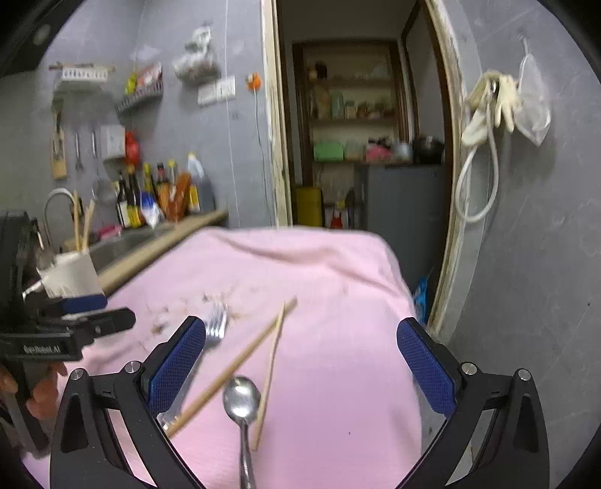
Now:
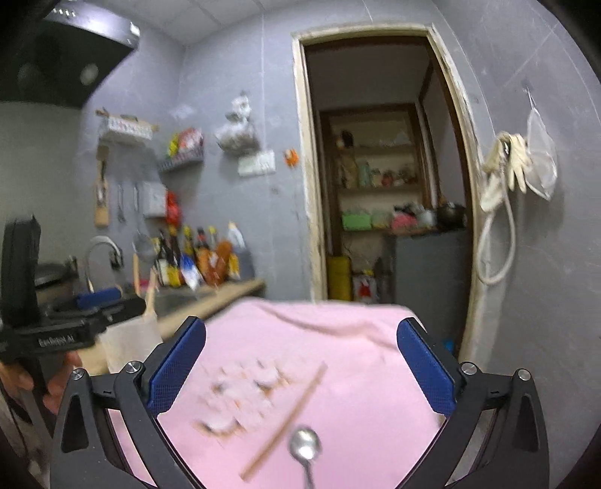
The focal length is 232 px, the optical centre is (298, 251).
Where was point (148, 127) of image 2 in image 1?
[104, 70]
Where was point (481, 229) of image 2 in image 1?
[461, 164]
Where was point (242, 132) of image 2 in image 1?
[201, 60]
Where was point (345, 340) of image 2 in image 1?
[303, 267]
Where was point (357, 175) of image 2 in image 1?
[330, 106]
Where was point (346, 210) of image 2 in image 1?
[317, 141]
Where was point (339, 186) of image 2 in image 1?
[310, 117]
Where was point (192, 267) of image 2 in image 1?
[153, 205]
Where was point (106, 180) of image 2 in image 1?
[62, 131]
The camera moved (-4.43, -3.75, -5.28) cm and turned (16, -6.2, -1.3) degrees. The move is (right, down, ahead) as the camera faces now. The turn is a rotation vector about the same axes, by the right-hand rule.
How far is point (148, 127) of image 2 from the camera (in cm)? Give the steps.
Match in image 1: (104, 70)
Lens distortion: too large to triangulate
Depth by eye ≈ 78.7 cm
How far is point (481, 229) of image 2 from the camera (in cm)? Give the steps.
Match in image 1: (461, 164)
Lens distortion: too large to triangulate
Depth by eye ≈ 71.4 cm
